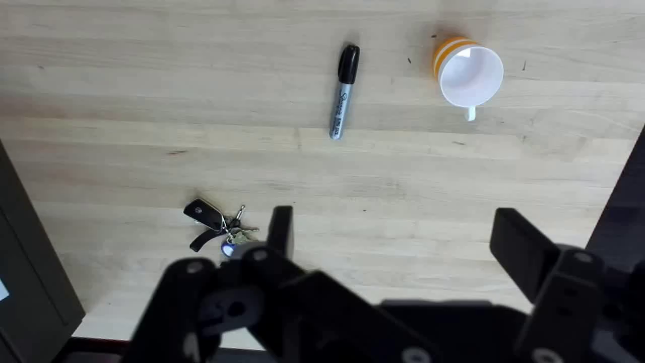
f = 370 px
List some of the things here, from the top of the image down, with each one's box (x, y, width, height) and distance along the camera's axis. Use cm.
1. orange striped mug: [432, 37, 72, 84]; 51.1 cm
2. black and gray marker: [330, 44, 30, 96]; 50.9 cm
3. bunch of keys: [183, 198, 76, 60]; 66.7 cm

